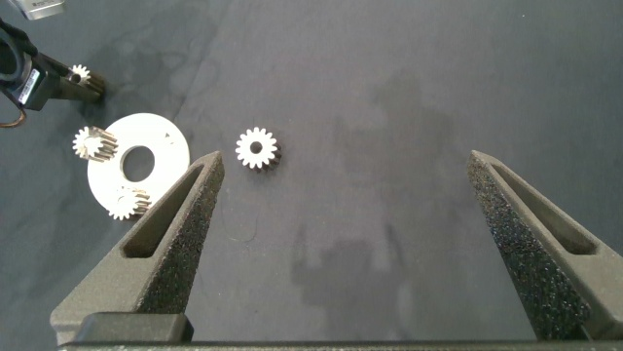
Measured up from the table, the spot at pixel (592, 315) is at 31 centimetres.
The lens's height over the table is 39 centimetres.
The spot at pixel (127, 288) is 32 centimetres above the table.
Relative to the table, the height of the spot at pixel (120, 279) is 32 centimetres.
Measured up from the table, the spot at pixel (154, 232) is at 31 centimetres.
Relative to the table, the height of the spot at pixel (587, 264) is 31 centimetres.
